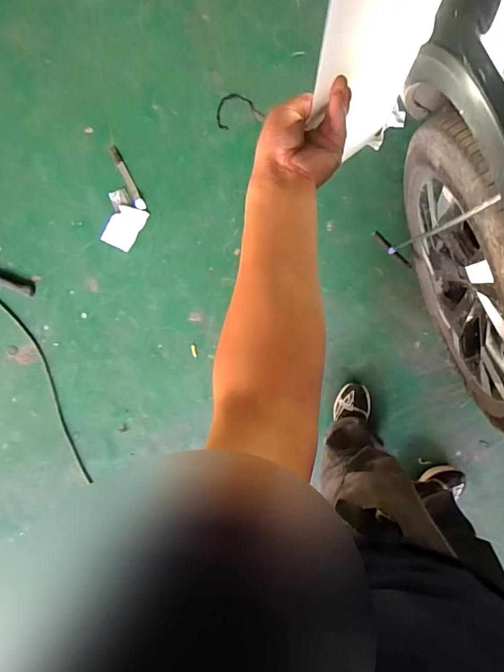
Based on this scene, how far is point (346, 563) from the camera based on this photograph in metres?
0.27

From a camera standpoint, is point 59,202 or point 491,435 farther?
point 59,202

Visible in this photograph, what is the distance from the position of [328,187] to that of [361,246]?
0.21 metres

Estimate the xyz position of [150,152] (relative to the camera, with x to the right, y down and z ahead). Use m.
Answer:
(-0.335, -0.622, 1.465)

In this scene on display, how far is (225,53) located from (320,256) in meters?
0.71

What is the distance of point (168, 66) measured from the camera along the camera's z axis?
4.594 ft

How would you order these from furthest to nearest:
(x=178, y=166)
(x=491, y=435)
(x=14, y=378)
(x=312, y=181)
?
(x=14, y=378)
(x=178, y=166)
(x=491, y=435)
(x=312, y=181)

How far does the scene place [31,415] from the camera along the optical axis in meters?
1.75

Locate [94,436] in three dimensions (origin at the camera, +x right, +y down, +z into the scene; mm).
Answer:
(-553, 352, 1631)

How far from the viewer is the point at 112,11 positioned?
1.43 m

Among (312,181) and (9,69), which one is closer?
(312,181)

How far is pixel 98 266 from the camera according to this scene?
1.52 meters

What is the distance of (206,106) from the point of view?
139.7cm

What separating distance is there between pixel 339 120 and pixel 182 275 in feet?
3.58

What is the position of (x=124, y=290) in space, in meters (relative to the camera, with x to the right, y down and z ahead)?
(-0.422, -0.159, 1.509)

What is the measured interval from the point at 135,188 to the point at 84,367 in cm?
65.4

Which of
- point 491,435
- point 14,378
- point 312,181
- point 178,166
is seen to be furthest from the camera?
point 14,378

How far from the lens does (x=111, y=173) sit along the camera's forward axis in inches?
58.22

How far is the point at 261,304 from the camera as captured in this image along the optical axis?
0.39 metres

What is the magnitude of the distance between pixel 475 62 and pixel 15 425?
5.959ft

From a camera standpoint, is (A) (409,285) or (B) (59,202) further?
(B) (59,202)

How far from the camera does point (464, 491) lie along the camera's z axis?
1309 millimetres

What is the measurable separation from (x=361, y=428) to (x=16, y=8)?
178.9 centimetres
